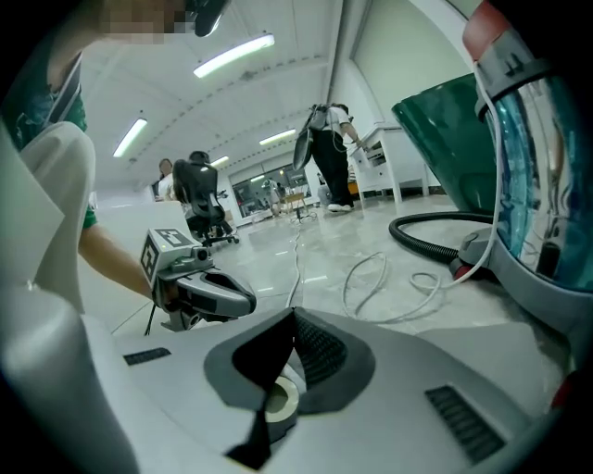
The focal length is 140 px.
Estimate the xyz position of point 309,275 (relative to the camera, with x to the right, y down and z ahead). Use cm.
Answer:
(4.2, 11.2, 43.4)

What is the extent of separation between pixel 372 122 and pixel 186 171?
8.467ft

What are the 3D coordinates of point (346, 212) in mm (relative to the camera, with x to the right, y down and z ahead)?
(538, -298, 1434)

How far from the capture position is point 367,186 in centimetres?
171.0

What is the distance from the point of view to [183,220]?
0.954m

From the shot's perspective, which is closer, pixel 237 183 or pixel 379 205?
pixel 379 205

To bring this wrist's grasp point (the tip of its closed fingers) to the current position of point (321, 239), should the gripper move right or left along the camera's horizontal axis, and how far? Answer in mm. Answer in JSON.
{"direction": "right", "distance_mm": 148}

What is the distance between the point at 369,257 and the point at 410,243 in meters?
0.135

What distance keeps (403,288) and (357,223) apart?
2.247 feet

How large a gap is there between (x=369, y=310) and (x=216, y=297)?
10.14 inches

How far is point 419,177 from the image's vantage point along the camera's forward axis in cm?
111.5

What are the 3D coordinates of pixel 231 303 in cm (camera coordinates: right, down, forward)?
(-7.6, 7.5, 14.9)

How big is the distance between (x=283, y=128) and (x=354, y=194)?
10.957ft

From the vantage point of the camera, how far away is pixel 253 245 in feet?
3.807

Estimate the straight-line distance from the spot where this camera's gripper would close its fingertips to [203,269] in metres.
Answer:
0.170

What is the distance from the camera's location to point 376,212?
1.032 m

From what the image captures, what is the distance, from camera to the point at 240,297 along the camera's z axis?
15.6 cm

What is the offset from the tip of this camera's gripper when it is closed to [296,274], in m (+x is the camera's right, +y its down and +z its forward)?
(0.011, 0.063, 0.357)

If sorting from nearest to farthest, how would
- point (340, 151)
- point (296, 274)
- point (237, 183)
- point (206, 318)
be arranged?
point (206, 318) < point (296, 274) < point (340, 151) < point (237, 183)

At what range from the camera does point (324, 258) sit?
519 millimetres

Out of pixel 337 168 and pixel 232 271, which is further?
pixel 337 168

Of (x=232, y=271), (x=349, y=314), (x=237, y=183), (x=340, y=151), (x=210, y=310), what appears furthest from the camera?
(x=237, y=183)

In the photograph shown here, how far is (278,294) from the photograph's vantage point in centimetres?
37.6

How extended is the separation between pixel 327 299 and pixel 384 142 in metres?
1.536

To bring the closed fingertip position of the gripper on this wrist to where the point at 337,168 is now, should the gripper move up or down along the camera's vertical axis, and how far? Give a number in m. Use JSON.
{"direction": "up", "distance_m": 0.815}

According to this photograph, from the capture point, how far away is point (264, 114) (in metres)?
2.946

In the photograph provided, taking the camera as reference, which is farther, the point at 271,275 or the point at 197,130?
the point at 197,130
